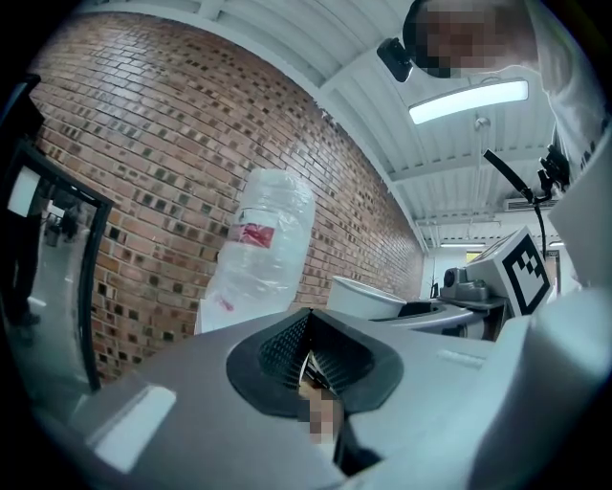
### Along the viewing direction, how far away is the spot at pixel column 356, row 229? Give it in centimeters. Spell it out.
One hundred twenty-four centimetres.

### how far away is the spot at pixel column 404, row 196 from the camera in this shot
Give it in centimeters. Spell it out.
Two hundred forty-six centimetres.

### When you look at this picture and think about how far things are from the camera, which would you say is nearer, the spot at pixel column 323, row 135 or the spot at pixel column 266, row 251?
The spot at pixel column 266, row 251.

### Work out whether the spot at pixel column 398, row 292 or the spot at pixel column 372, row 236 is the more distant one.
The spot at pixel column 398, row 292.

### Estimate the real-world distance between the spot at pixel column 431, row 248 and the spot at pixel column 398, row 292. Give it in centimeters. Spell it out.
Two hundred ninety-five centimetres.

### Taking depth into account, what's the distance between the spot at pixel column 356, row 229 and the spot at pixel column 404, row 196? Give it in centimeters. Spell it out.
Two hundred five centimetres.

